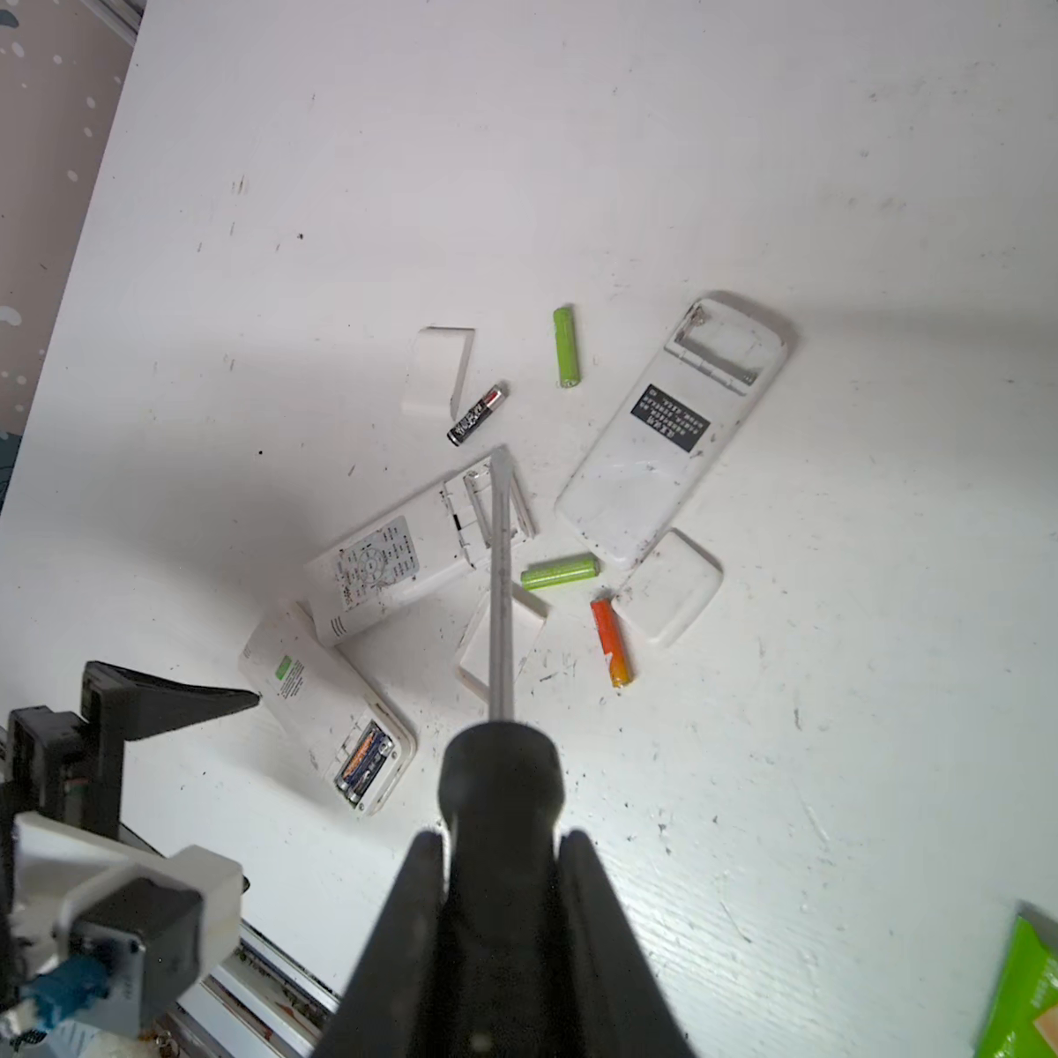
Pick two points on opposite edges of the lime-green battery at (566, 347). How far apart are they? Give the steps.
Physical size ≈ 4.6 cm
Endpoints: (562, 306), (571, 387)
Size in the image = √((571 − 562)² + (387 − 306)²) = 81 px
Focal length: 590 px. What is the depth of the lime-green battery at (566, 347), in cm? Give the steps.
Distance from the camera = focal length × physical size ÷ size in the image = 590 × 4.6 ÷ 81 = 33.5 cm
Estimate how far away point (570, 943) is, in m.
0.064
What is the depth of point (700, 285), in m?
0.319
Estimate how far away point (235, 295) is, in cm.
48.7
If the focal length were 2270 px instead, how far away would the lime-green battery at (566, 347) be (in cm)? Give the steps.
Distance from the camera = focal length × physical size ÷ size in the image = 2270 × 4.6 ÷ 81 = 128.9 cm
